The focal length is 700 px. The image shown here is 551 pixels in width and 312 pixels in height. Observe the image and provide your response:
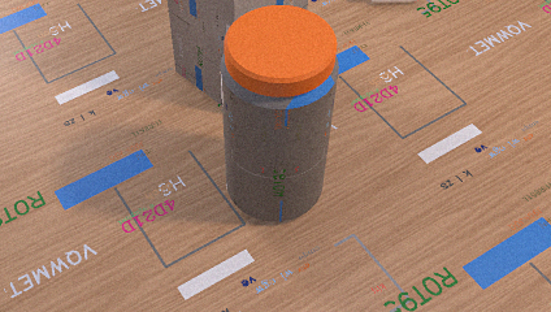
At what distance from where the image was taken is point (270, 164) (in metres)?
0.43

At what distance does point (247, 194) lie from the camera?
0.47 metres

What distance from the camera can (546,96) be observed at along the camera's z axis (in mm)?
572

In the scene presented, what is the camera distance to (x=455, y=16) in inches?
24.74

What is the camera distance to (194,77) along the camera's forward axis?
22.14 inches

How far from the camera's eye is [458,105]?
56.4cm

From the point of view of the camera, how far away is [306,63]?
38.9 centimetres

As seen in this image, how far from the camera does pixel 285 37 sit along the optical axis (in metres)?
0.40

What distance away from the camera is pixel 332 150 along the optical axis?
534 mm
